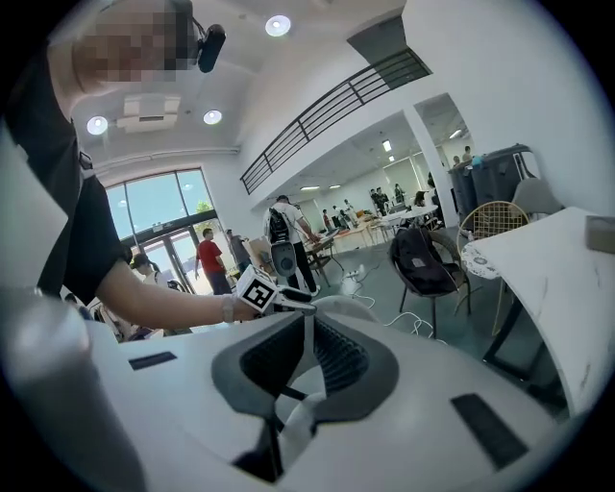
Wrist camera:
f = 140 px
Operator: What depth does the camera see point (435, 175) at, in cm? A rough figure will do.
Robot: 193 cm
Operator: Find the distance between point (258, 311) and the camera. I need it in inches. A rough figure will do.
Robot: 12 in
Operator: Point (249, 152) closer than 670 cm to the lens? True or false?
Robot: True
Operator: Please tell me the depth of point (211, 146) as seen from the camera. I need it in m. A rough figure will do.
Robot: 3.82 m
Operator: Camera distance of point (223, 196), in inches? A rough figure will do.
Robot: 174 in
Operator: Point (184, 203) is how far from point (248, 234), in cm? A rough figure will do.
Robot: 237 cm
